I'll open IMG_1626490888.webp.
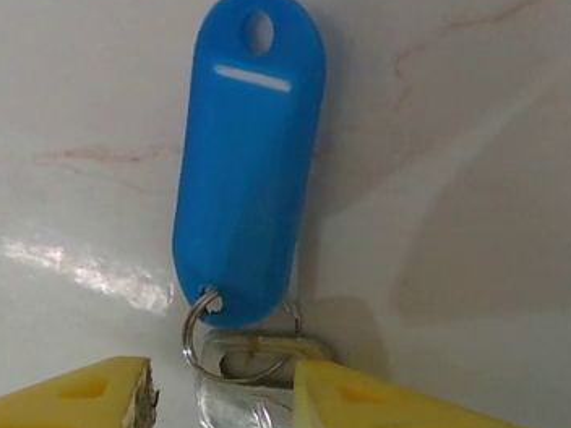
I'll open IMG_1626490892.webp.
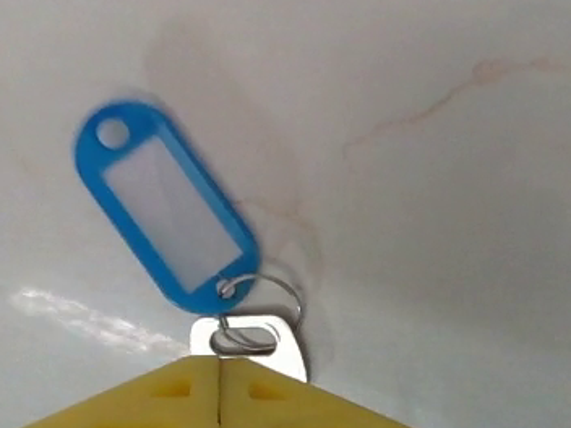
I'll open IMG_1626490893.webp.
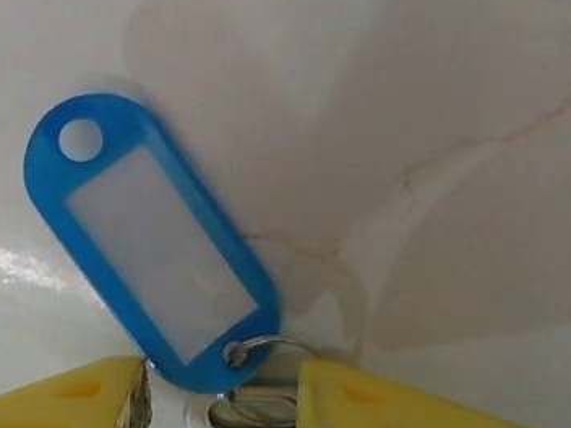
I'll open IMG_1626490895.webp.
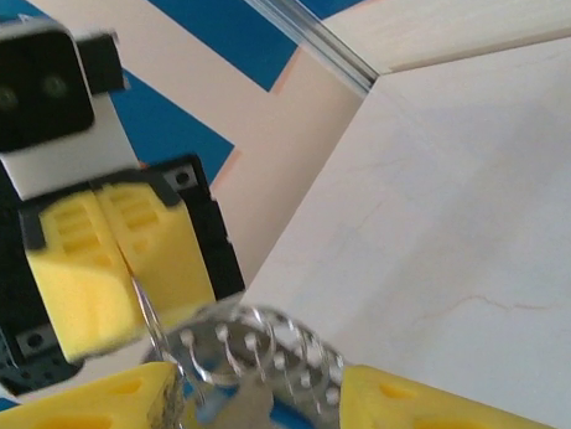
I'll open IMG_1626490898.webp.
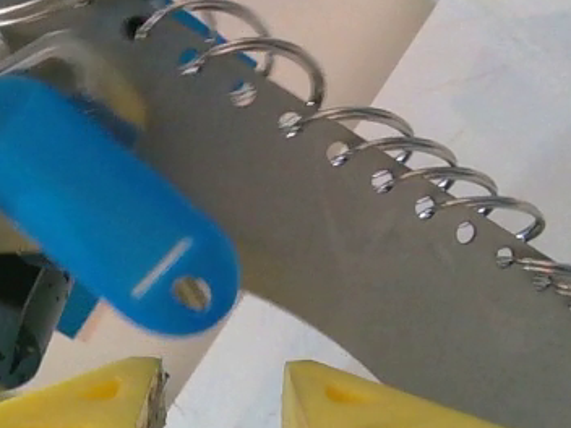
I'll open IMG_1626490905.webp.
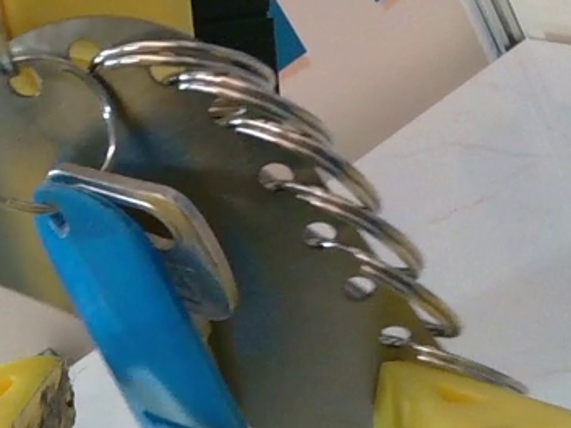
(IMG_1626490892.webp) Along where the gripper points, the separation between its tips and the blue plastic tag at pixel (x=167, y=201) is 5 cm.
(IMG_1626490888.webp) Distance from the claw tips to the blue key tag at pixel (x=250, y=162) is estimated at 3 cm.
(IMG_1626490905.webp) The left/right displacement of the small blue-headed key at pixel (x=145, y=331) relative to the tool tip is 1 cm to the left.
